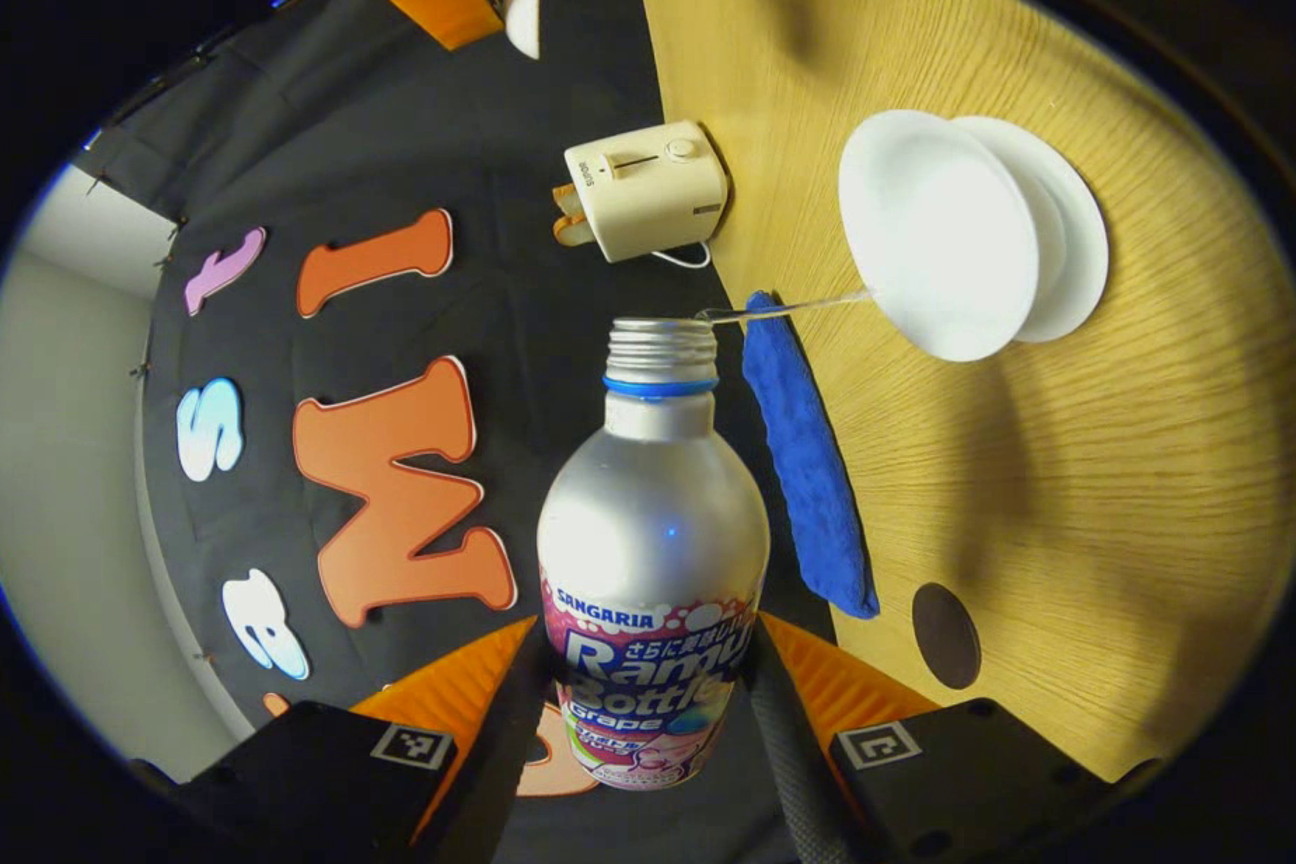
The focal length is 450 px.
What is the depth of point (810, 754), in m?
0.066
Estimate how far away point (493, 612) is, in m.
0.514
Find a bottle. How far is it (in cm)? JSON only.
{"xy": [655, 527], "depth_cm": 9.5}
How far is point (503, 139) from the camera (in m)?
0.497
